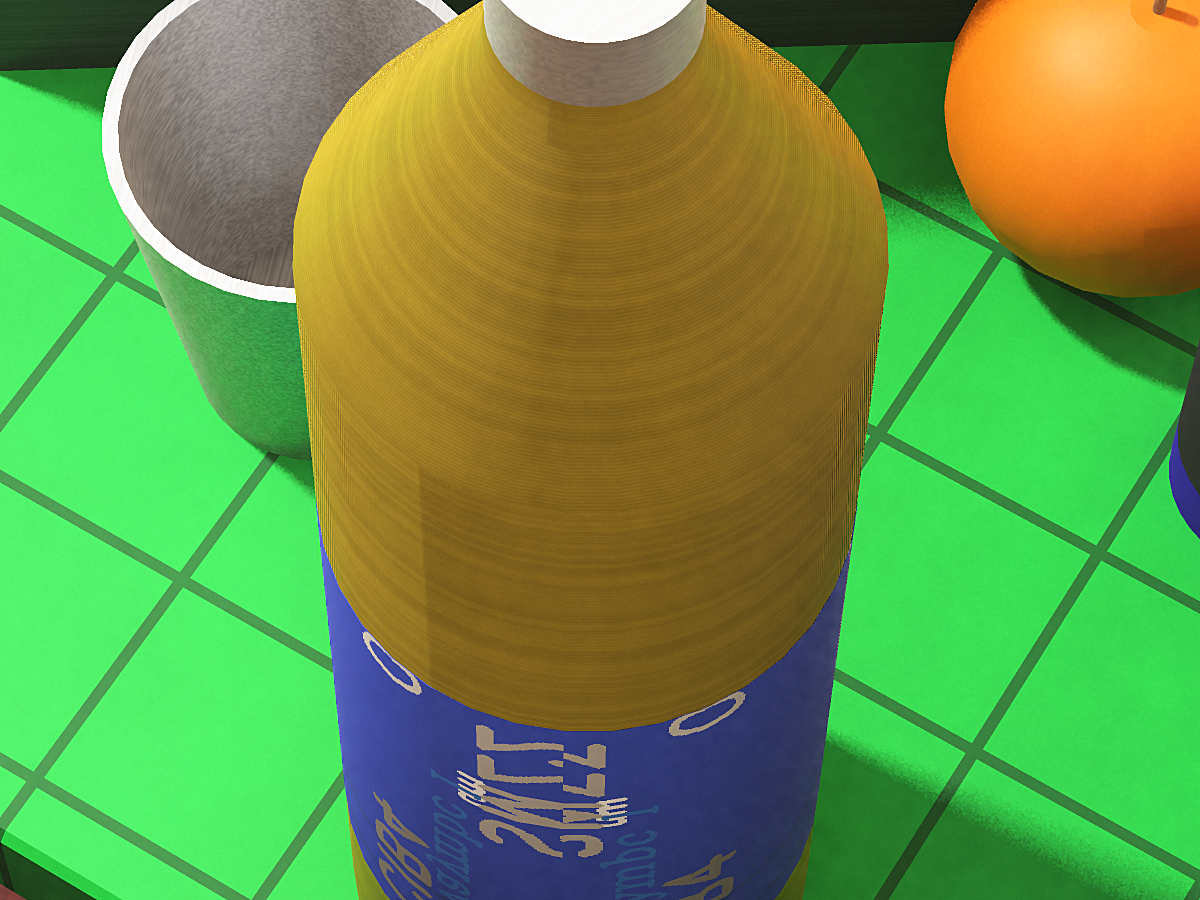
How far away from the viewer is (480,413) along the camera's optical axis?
25.09 inches

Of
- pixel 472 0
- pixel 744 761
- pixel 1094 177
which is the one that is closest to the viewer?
pixel 744 761

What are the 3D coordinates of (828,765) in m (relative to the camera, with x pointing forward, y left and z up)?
(0.878, -0.045, -0.062)

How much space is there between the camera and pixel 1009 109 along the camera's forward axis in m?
0.881

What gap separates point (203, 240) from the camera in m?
0.905

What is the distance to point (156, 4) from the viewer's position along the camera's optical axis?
930 mm

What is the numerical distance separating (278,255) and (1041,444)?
16.1cm

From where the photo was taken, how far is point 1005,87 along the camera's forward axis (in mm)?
882

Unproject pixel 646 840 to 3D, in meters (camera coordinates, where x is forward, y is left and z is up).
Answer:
(0.755, -0.008, -0.065)

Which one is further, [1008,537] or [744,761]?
[1008,537]

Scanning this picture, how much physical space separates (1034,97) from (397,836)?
0.203m

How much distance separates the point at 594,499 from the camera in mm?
642

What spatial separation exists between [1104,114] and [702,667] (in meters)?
0.214

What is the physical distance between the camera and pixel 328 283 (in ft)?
2.135

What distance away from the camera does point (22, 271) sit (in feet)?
3.044

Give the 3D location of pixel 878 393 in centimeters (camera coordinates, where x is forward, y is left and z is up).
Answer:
(91.7, -5.7, 1.2)

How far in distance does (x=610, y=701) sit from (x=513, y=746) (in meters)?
0.026

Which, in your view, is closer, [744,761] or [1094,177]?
[744,761]

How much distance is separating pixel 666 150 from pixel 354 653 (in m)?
0.154

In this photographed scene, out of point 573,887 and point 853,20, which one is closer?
point 573,887

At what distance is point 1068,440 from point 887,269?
25.7 cm

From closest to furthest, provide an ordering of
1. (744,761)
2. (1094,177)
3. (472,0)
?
(744,761)
(1094,177)
(472,0)

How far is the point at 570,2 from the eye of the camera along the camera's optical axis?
23.22 inches
